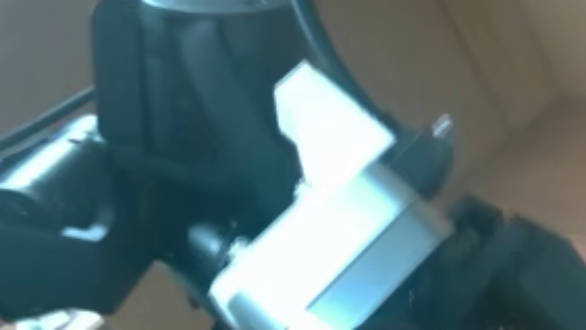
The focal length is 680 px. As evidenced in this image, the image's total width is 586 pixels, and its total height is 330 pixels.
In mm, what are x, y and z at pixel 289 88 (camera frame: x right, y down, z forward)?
(-1, -25, 220)

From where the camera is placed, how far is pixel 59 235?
243 millimetres

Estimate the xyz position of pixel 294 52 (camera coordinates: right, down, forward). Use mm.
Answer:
(1, -36, 217)

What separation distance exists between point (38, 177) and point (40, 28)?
73.4 cm

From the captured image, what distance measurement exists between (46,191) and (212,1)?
92mm

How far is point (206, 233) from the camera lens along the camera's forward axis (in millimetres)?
242

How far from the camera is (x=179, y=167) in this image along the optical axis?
234 millimetres

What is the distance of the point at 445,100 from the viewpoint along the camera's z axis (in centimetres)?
103.4

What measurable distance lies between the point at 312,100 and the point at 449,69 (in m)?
0.856

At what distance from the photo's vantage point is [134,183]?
25.3 cm

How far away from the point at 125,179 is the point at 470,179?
33.42 inches

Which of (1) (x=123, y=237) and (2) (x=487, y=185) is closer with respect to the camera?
(1) (x=123, y=237)

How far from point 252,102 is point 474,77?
2.906 feet

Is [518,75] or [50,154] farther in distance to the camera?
[518,75]

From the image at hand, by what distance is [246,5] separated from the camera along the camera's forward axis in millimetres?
211

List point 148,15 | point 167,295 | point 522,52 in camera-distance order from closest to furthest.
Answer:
point 148,15 → point 167,295 → point 522,52

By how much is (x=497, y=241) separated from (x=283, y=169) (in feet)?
0.244

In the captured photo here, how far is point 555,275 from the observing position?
175mm

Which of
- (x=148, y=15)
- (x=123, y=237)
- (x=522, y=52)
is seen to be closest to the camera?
(x=148, y=15)

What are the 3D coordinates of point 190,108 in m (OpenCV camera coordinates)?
(-0.033, -0.018, 0.219)

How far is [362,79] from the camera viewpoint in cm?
100.3

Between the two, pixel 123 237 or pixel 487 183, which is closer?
pixel 123 237

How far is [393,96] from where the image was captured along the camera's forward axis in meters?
1.016
